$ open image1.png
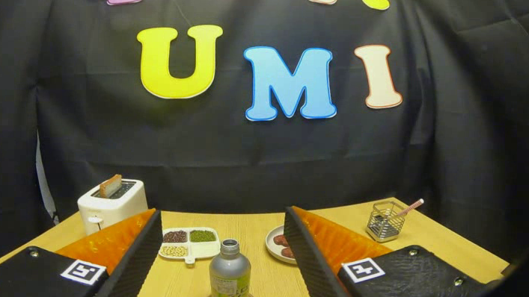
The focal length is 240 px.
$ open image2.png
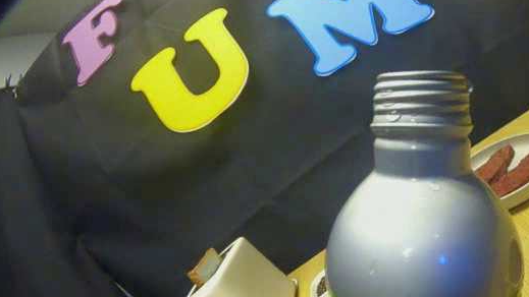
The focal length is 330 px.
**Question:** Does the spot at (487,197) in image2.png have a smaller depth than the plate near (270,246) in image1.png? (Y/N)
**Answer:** Y

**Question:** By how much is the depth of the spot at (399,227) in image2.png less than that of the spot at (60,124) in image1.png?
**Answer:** 59.4 centimeters

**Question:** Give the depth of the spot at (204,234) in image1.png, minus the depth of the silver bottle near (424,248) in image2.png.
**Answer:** 54.4 centimeters

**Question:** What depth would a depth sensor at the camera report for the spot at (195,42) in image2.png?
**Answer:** around 83.1 centimeters

